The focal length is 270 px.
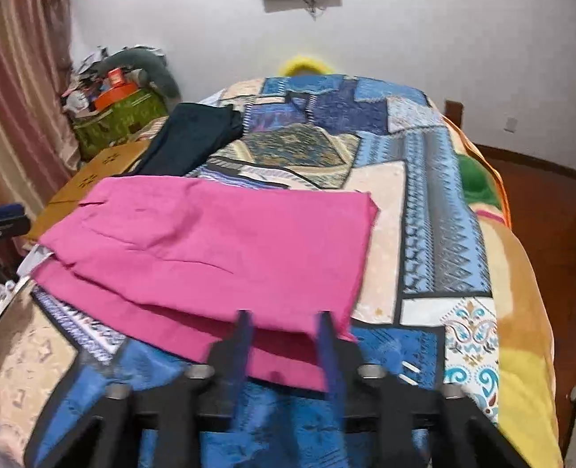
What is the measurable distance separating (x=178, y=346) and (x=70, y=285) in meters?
0.123

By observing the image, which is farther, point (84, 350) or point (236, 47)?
point (236, 47)

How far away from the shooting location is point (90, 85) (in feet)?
4.520

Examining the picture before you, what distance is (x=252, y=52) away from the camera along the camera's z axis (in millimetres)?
1351

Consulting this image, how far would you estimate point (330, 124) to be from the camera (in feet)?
1.996

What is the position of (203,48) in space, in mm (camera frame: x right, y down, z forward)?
(-508, -1159, 1364)

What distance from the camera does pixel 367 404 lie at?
63 mm

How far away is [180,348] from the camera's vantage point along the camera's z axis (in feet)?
0.489

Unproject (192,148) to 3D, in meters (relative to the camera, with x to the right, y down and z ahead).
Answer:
(-0.188, -0.172, 0.506)

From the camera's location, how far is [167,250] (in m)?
0.210

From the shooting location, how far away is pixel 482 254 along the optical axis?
211 millimetres

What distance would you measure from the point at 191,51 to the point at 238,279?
179.0 cm

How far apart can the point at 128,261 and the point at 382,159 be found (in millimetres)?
415

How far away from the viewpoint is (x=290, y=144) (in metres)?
0.463

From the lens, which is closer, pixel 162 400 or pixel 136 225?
pixel 162 400

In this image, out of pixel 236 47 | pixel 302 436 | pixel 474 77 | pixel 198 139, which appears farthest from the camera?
pixel 236 47

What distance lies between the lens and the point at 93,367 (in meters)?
0.135

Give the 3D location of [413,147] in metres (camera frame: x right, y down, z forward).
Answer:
(0.226, -0.160, 0.445)

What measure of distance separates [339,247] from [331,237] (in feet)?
0.042

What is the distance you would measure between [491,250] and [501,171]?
5.169 ft

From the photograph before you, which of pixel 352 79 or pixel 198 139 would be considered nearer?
pixel 198 139

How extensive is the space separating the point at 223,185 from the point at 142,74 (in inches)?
66.07

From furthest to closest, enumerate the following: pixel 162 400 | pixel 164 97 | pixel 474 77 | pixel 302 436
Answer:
pixel 164 97 > pixel 474 77 > pixel 302 436 > pixel 162 400
